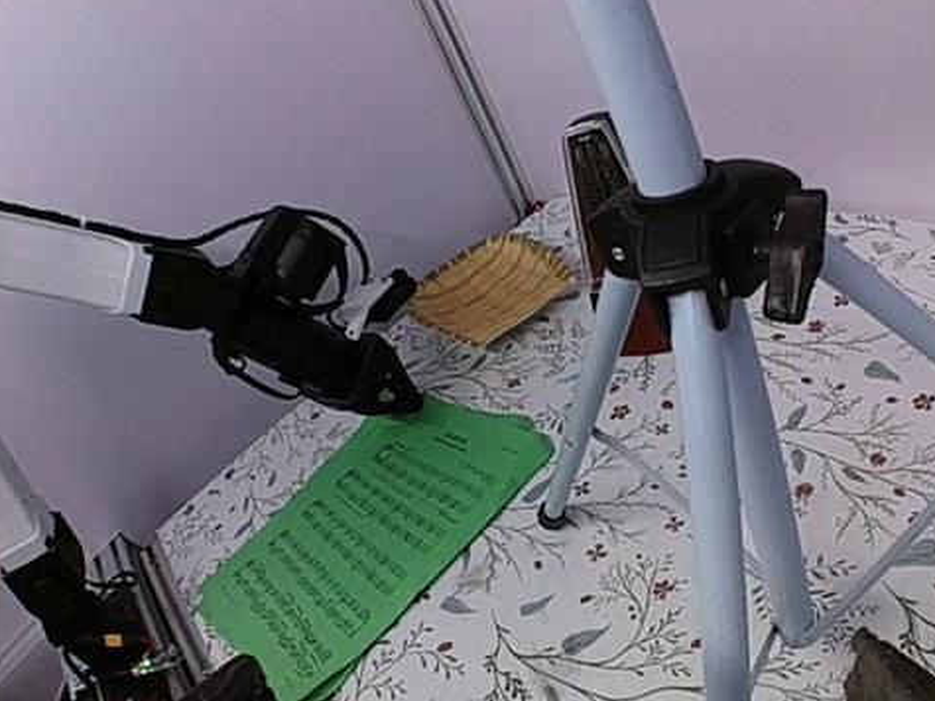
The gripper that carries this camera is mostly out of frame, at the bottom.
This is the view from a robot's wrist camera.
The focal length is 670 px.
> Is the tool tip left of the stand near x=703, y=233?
Yes
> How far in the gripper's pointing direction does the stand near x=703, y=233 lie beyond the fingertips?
90 mm
